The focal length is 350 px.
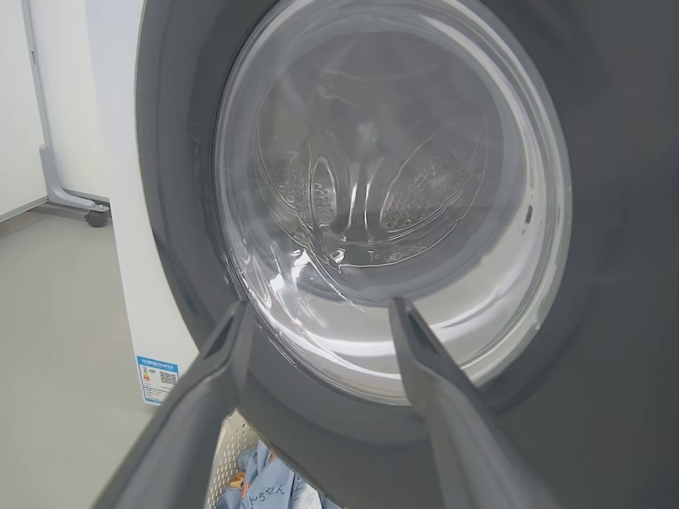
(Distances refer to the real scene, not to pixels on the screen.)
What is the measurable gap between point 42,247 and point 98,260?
0.482 feet

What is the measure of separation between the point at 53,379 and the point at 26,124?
0.769m

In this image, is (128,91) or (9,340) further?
(9,340)

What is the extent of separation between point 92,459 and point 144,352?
16.2 cm

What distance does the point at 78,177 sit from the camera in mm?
998

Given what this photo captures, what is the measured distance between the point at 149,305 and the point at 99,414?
222mm

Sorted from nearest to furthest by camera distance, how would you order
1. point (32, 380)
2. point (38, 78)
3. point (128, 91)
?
point (128, 91) < point (32, 380) < point (38, 78)

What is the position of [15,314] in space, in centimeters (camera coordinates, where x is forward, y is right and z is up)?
(60.3, -62.8, -11.5)

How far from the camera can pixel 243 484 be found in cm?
39.2

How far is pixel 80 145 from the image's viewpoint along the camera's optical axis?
0.950 meters

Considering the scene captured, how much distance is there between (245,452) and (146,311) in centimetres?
23.3

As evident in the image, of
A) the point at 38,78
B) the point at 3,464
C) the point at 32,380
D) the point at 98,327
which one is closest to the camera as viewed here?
the point at 3,464

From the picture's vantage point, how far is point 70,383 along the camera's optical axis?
52.0 cm

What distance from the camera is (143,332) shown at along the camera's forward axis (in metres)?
0.468

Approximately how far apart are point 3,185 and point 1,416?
0.713m

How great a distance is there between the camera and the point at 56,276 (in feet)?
2.379

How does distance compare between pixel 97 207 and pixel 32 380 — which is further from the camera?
pixel 97 207

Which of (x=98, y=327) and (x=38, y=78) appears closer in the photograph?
(x=98, y=327)

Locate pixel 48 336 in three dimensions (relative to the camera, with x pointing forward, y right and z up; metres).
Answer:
(0.585, -0.540, -0.151)

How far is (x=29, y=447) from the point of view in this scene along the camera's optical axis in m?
0.422

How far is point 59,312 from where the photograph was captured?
2.106 ft

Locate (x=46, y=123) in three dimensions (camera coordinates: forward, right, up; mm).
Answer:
(922, -841, 381)

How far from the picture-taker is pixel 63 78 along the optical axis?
0.867 meters
